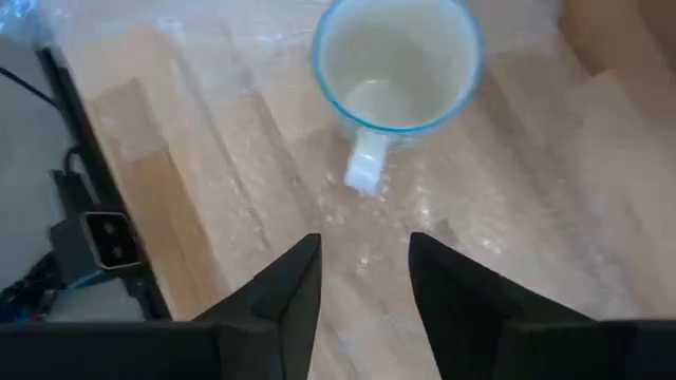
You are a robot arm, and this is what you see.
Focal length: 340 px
<question>After the gripper moves 30 mm in its pointing direction, are the fingertips short of the point level with the handle? Answer yes or no.</question>
<answer>yes</answer>
<question>Considering only the image's vertical axis, to reach the handle, which way does the mug need to move?</question>
<answer>down</answer>
<question>So to get the mug to the handle, are we moving it closer to the camera or farther from the camera?</question>
<answer>closer</answer>
